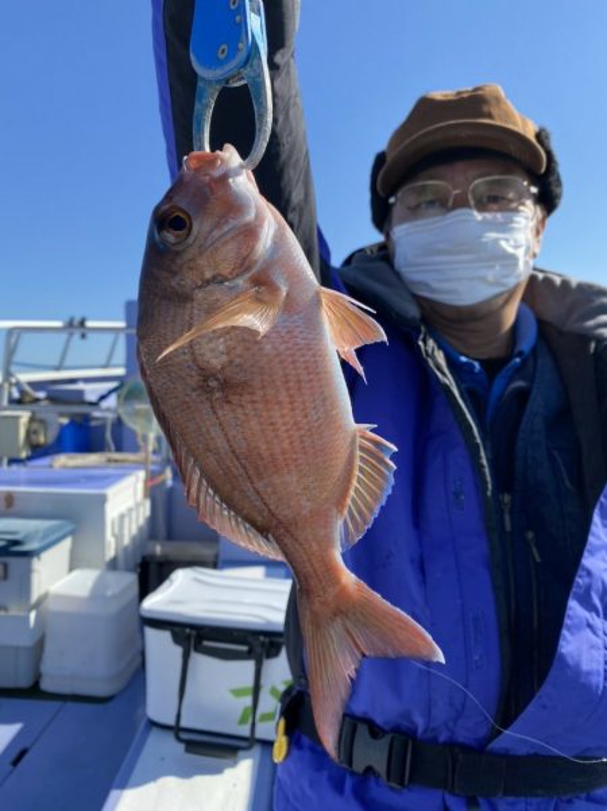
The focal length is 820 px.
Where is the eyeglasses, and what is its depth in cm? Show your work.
Position in the image: (476, 197)
Edge pixels: (394, 203), (537, 190)
Apparent size = sqrt((537 - 394)^2 + (203 - 190)^2) = 144 px
Physical size: about 16.4 cm
Depth = focal length * physical size / apparent size = 820 * 16.4 / 144 = 93.4 cm
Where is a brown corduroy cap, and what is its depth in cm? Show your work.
Position in the image: (460, 131)
Edge pixels: (387, 145), (530, 120)
Apparent size = sqrt((530 - 387)^2 + (145 - 120)^2) = 145 px
Physical size: about 16.1 cm
Depth = focal length * physical size / apparent size = 820 * 16.1 / 145 = 91.0 cm
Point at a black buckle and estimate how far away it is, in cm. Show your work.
Position in the image: (375, 752)
Edge pixels: (340, 733), (410, 771)
Apparent size = sqrt((410 - 340)^2 + (771 - 733)^2) = 80 px
Physical size: about 7.6 cm
Depth = focal length * physical size / apparent size = 820 * 7.6 / 80 = 77.9 cm
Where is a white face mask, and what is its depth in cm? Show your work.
Position in the image: (464, 254)
Edge pixels: (394, 262), (536, 246)
Apparent size = sqrt((536 - 394)^2 + (262 - 246)^2) = 143 px
Physical size: about 16.2 cm
Depth = focal length * physical size / apparent size = 820 * 16.2 / 143 = 92.9 cm
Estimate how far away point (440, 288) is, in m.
0.93
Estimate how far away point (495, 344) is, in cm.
91.9
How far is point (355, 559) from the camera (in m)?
0.81
